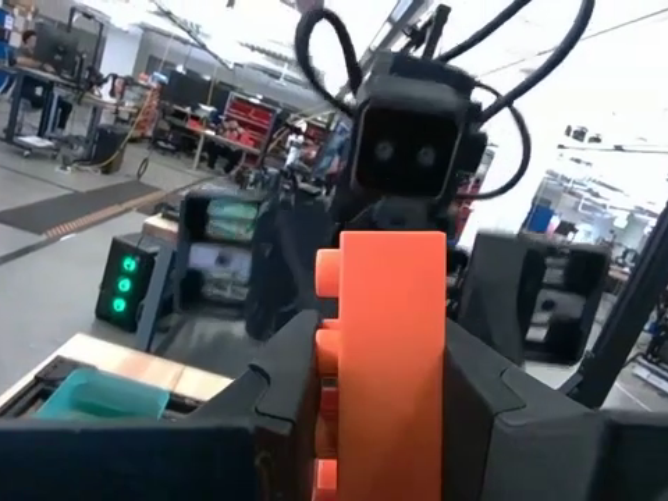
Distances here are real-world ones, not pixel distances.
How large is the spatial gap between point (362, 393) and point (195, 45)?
6598 millimetres

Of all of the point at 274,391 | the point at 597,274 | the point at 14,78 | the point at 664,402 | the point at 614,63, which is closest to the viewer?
the point at 274,391

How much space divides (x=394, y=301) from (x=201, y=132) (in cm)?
649.9

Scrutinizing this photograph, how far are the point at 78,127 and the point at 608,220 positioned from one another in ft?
22.144

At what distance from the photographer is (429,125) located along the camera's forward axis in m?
0.193

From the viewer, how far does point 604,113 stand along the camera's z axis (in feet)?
16.055

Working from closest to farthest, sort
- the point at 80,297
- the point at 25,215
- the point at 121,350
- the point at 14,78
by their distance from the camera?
the point at 121,350 → the point at 80,297 → the point at 25,215 → the point at 14,78

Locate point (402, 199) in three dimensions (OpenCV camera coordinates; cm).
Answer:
(3.1, -2.3, 20.8)

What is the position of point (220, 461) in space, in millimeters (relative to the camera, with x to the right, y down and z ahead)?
(-9, 16, 35)

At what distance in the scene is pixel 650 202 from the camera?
15.582 ft

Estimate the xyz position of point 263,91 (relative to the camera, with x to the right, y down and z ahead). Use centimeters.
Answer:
(-91.3, -206.2, 583.8)

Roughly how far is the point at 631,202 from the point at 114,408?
18.275ft

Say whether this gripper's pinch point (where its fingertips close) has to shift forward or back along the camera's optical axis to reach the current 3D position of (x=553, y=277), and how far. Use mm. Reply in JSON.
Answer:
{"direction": "forward", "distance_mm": 99}

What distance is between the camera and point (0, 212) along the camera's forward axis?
3.484m

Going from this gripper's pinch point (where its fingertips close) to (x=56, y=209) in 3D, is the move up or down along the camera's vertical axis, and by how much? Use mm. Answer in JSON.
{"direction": "up", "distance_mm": 387}

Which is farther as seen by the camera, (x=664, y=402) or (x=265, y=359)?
(x=664, y=402)

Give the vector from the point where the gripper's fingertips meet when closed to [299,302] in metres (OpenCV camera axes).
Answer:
(-0.023, 0.003, 0.088)

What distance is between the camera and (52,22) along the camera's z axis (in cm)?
536.1

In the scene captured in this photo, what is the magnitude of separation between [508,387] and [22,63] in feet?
21.953

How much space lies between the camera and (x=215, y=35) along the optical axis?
19.057 feet

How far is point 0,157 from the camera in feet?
15.906

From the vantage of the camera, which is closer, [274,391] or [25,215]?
[274,391]

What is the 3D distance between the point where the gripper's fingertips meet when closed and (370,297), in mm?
26

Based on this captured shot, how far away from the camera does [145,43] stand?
5980 millimetres

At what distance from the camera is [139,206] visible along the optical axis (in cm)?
493.2

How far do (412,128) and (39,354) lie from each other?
2.401 m

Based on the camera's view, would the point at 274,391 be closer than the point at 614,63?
Yes
